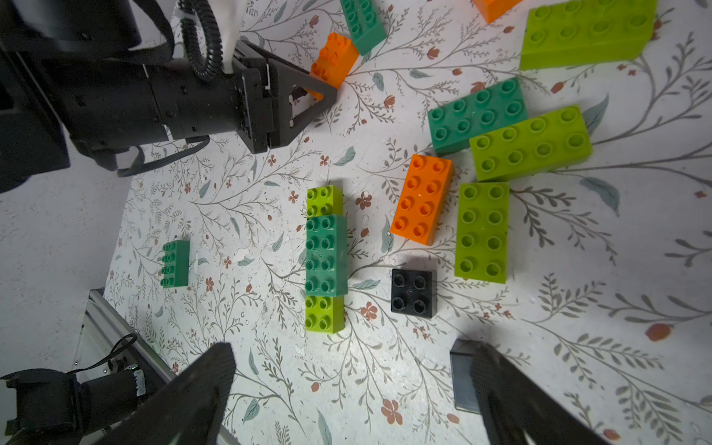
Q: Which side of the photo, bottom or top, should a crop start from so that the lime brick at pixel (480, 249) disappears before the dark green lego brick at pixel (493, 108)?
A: Bottom.
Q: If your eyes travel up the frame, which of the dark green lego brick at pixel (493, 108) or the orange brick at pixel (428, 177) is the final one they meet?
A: The dark green lego brick.
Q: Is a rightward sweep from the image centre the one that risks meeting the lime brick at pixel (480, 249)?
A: Yes.
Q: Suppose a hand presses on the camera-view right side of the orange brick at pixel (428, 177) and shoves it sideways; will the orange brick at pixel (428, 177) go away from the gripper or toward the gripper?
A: Toward the gripper.
